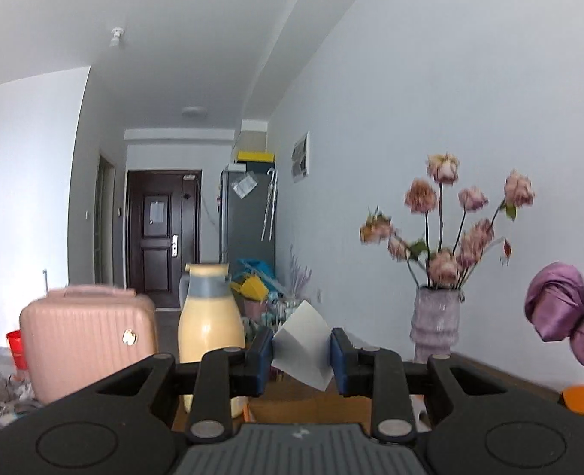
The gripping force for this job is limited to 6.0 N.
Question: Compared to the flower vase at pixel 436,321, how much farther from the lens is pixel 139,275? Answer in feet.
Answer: It's 11.9 ft farther away.

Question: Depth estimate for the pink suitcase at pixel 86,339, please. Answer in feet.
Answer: Approximately 1.6 ft.

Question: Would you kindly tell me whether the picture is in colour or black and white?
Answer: In colour

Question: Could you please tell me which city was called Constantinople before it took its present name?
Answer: Istanbul

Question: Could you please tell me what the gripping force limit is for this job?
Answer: The gripping force limit is 6.0 N.

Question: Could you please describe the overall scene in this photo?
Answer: The photo shows an indoor space with plain, pale walls and a dark door in the background. A pink case-like object, a tall cream-coloured container and a vase of pink flowers stand in the middle distance. Dark gripper parts are visible along the bottom edge, with a crumpled whitish item between them.

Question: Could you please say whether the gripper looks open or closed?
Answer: The gripper looks partly open, with a whitish item between its fingers.

